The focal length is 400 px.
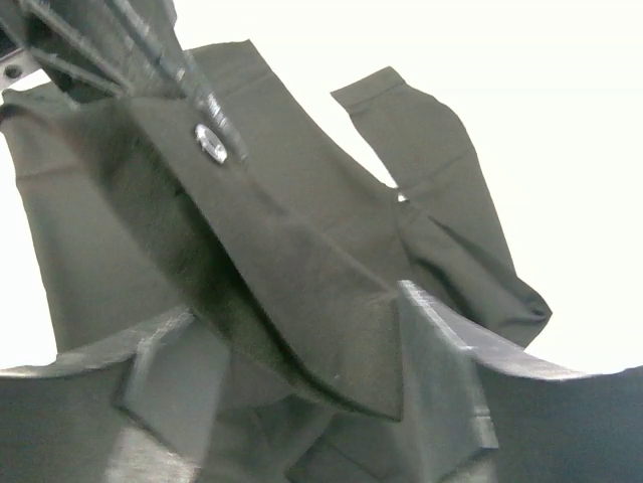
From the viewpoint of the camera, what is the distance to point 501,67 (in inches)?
21.18

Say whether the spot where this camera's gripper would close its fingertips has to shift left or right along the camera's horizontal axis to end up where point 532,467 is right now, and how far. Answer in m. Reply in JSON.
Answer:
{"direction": "right", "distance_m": 0.035}

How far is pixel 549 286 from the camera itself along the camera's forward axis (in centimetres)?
44.9

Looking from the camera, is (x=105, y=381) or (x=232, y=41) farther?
(x=232, y=41)

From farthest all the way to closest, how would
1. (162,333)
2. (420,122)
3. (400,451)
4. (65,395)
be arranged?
1. (420,122)
2. (400,451)
3. (162,333)
4. (65,395)

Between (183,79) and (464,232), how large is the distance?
40.4 centimetres

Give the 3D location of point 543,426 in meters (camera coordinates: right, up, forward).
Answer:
(0.029, -0.025, 0.052)

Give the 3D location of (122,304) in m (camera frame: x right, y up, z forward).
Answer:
(-0.222, -0.070, 0.417)

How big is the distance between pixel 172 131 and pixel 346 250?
36.1cm

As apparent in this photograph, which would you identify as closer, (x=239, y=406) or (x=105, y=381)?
(x=105, y=381)

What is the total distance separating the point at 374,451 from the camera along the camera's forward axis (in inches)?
14.16

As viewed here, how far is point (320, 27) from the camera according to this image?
2.194ft

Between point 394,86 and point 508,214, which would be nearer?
point 508,214

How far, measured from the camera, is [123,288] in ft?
1.400

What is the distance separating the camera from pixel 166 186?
0.101 metres

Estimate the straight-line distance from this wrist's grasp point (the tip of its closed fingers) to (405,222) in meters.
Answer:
0.333

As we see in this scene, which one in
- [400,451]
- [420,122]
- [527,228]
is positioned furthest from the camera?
[420,122]

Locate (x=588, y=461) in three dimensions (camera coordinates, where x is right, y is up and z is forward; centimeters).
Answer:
(3.0, -2.5, 4.5)

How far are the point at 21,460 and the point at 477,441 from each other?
6.9 centimetres

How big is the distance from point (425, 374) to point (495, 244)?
40.3cm

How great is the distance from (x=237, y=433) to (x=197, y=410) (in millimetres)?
284

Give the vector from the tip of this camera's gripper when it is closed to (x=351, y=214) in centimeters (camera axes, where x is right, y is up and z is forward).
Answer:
(3.1, 4.8, 33.5)

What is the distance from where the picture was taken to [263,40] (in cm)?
64.8

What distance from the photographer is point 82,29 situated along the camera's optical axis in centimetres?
11.9

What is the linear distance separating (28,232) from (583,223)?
66.6 cm

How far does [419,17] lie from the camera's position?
59.3 cm

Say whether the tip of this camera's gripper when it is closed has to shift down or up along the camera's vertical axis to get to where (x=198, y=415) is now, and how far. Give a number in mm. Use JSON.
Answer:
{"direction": "down", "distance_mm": 30}
